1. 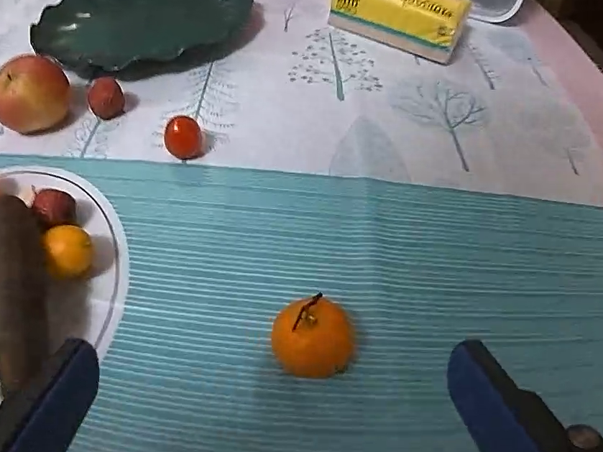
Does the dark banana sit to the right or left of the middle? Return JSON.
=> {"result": "left"}
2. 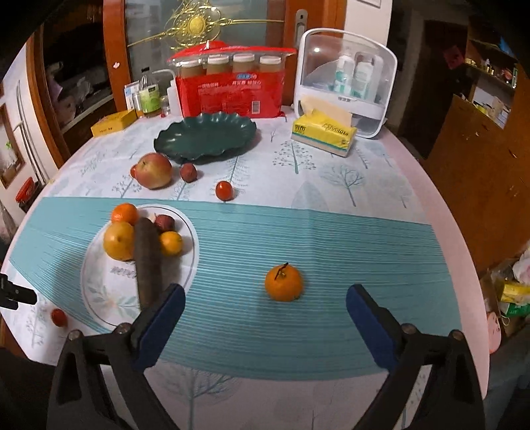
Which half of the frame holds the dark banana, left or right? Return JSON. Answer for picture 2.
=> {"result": "left"}
